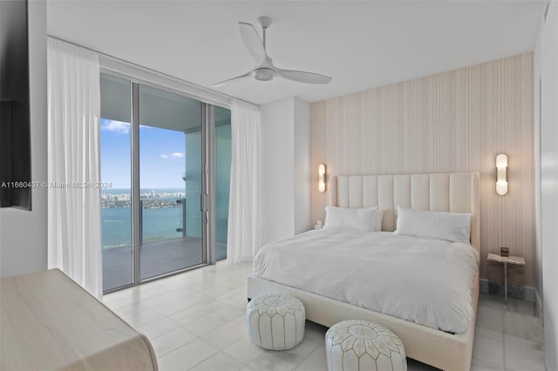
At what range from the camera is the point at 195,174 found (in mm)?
4379

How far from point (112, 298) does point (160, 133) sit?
2.20 metres

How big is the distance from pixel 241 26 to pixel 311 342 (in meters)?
2.53

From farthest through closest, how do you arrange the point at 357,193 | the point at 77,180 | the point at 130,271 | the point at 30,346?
1. the point at 357,193
2. the point at 130,271
3. the point at 77,180
4. the point at 30,346

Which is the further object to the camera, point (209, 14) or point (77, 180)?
point (77, 180)

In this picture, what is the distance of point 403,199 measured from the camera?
3.86 meters

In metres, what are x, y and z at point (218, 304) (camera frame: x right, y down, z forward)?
(-0.66, 1.30, 3.00)

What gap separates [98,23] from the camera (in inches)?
97.0

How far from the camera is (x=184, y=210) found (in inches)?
169

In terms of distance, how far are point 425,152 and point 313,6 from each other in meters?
2.53

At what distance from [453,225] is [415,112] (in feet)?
5.42

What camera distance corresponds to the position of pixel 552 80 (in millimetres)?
1690

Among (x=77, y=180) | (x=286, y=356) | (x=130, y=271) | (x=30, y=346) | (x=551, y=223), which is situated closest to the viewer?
(x=30, y=346)

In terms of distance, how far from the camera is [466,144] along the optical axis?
11.4 feet

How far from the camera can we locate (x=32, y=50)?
1.01 m

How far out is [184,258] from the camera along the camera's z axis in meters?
4.35

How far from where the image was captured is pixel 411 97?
3.90 m

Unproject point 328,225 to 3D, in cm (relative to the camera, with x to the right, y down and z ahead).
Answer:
(75, 60, 418)

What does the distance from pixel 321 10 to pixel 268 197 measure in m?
3.20

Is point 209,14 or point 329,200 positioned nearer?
point 209,14

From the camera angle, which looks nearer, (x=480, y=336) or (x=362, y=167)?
(x=480, y=336)

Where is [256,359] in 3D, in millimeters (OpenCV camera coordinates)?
(-165, 1292, 2043)

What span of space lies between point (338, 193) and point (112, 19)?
142 inches
